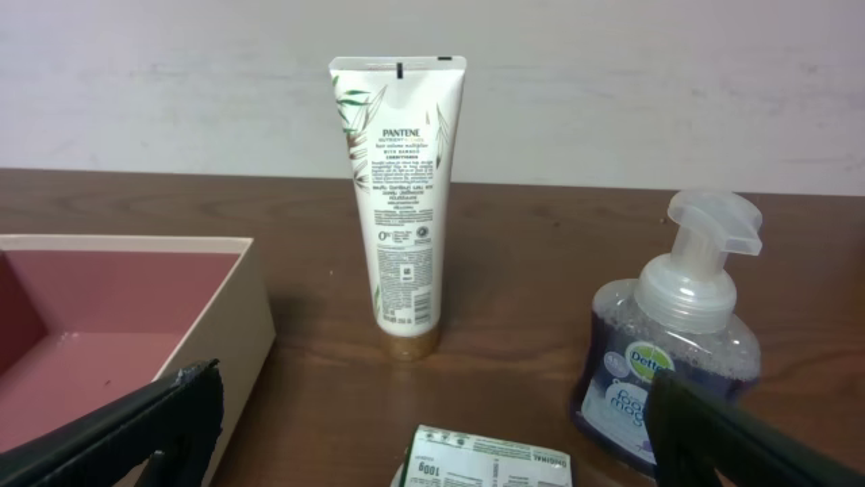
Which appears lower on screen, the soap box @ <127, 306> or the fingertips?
the fingertips
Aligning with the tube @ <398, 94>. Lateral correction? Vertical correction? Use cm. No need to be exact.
2 to the left, 4 up
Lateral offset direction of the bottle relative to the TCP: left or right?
right
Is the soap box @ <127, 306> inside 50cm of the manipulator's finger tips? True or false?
true
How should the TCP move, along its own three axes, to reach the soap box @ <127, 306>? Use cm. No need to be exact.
23 to the left, 11 down, 21 forward
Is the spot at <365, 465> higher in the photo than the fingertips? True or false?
false
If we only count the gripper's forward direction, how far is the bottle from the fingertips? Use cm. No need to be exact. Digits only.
10
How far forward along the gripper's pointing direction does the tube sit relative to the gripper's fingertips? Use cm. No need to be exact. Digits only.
18
